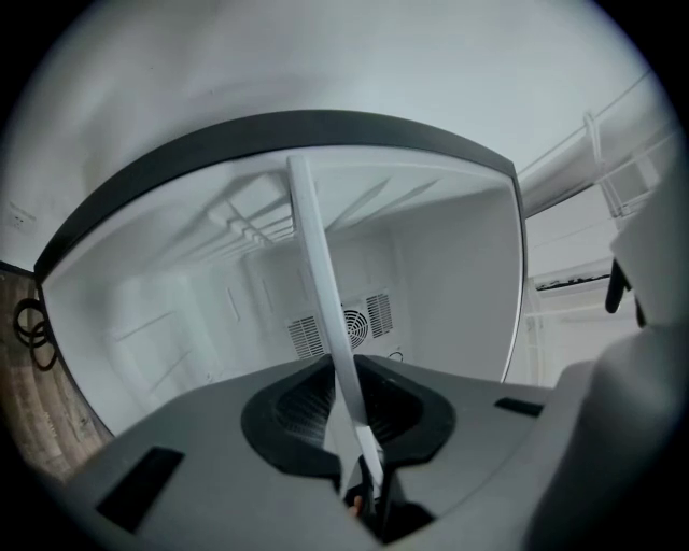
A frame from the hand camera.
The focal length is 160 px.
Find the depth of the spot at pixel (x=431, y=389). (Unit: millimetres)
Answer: about 54 millimetres
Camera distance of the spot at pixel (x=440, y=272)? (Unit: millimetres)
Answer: about 225 millimetres
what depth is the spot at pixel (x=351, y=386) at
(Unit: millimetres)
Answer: about 78 millimetres
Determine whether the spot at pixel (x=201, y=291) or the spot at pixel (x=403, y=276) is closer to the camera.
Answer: the spot at pixel (x=201, y=291)
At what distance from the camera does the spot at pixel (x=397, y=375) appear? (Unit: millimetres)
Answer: about 68 millimetres
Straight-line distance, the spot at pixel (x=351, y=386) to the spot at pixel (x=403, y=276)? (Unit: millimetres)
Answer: about 257 millimetres
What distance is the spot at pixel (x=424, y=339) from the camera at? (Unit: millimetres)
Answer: about 289 millimetres
